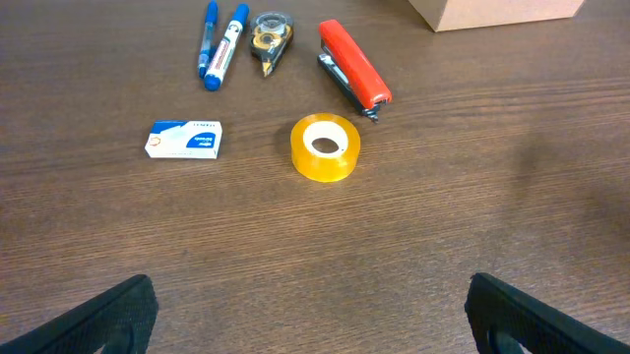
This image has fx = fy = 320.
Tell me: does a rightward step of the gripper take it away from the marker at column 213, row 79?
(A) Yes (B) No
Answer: (A)
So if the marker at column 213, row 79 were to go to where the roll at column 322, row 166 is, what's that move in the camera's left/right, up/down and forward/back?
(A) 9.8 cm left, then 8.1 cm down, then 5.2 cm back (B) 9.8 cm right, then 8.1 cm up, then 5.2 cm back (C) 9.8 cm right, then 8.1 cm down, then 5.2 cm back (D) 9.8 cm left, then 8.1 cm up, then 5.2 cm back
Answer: (C)
